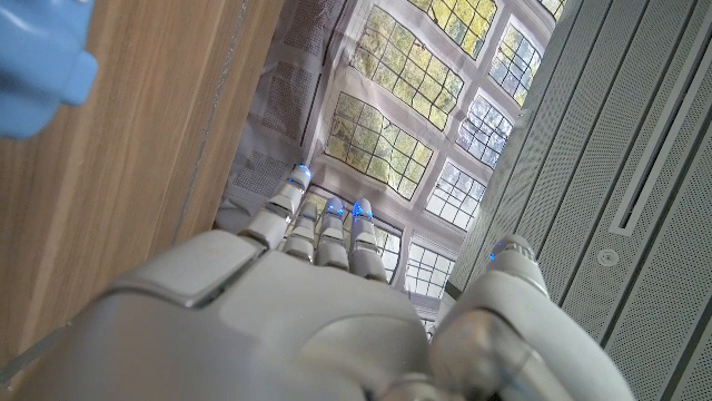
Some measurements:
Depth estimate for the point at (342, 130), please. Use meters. 0.695 m
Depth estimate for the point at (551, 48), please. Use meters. 1.734 m
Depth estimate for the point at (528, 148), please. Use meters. 1.665 m
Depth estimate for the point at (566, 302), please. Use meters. 1.191 m
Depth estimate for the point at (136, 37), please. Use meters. 0.215 m
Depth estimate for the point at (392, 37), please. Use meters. 0.666 m
